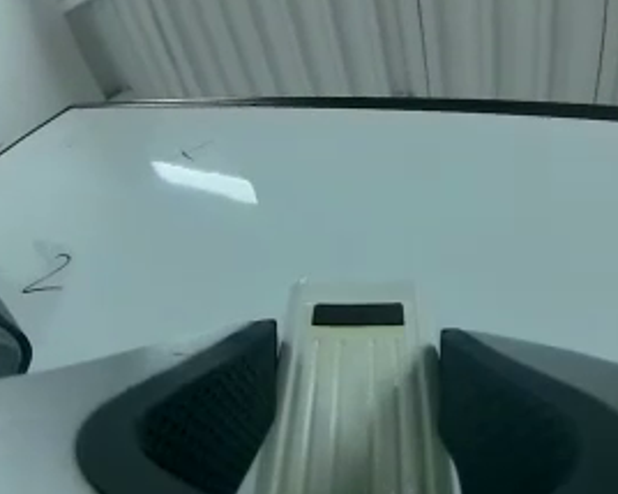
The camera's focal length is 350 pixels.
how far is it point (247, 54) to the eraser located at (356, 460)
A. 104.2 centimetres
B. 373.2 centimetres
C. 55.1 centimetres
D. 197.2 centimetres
D
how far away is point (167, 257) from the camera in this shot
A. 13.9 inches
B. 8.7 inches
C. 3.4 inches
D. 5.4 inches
B
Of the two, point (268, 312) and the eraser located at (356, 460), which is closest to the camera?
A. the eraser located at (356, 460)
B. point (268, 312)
A
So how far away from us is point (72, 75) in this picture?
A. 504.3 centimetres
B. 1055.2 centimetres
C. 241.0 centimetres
C
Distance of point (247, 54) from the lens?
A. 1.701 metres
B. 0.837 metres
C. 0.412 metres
A
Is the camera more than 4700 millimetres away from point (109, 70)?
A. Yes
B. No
B
